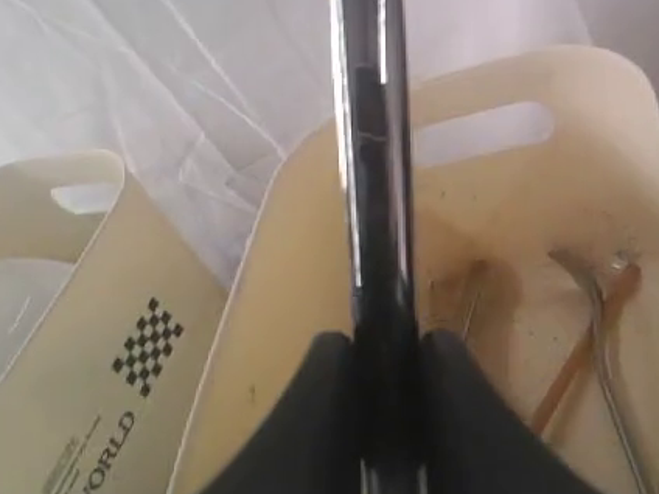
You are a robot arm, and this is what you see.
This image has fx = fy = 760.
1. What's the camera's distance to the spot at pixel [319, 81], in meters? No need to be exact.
Maybe 0.44 meters.
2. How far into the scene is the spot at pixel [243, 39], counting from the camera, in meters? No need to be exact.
Approximately 0.43 meters.
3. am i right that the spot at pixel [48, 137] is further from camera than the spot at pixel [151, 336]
Yes.
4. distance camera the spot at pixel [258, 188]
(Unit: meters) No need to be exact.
Close to 0.53 meters.
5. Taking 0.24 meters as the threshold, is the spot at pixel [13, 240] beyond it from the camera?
Yes.
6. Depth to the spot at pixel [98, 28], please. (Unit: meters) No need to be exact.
I'd estimate 0.45 meters.
